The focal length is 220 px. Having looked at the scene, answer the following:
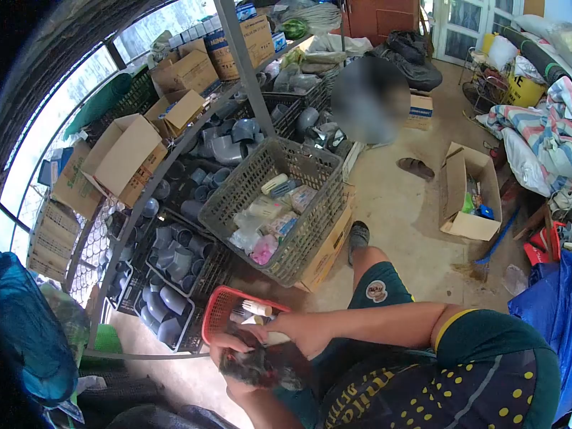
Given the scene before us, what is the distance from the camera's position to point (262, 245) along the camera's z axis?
786 mm

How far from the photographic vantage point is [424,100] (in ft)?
4.261

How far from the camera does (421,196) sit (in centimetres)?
118.5

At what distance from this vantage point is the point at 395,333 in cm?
31.6

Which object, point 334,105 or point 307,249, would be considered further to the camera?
point 334,105

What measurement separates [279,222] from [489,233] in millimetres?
1102

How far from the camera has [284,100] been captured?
135.3cm

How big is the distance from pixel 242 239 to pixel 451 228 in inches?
40.47

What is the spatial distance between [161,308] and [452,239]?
161.3 cm

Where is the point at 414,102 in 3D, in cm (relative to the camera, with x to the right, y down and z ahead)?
(97.4, -89.9, 134.8)

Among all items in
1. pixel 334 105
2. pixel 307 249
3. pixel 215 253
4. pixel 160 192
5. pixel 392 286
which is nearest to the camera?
pixel 392 286

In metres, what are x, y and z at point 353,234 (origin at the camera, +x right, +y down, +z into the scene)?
(0.361, 0.106, 1.136)

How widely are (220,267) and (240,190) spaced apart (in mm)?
456

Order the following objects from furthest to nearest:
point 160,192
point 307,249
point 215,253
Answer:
point 160,192 → point 215,253 → point 307,249

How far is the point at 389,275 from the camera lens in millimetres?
570

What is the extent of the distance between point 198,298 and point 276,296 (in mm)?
442

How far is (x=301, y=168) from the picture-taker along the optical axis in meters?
0.910

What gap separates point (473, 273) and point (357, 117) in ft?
4.247

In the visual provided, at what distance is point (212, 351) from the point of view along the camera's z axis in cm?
25.7

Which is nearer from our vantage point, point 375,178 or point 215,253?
point 215,253

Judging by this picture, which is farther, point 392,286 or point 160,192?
point 160,192

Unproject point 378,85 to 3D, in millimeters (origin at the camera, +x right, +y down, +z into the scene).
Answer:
(710, -1056, 1443)

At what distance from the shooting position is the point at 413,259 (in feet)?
3.395
